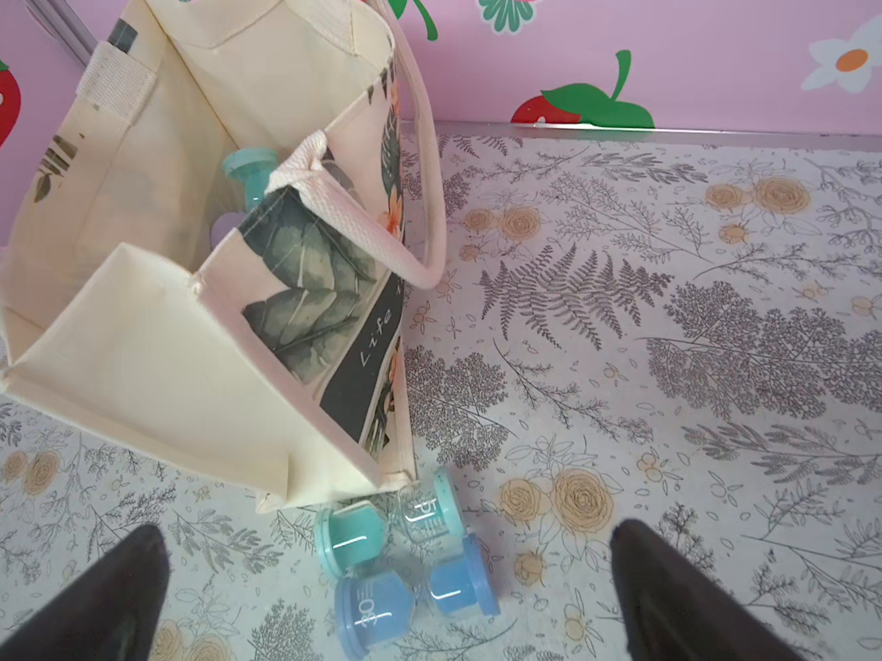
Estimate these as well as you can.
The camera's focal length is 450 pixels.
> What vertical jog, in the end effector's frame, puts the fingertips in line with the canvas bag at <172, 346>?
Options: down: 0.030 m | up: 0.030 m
down: 0.030 m
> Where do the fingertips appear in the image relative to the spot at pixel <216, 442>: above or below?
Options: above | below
below
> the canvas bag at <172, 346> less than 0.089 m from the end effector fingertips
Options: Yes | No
No
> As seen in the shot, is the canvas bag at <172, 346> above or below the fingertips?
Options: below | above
above
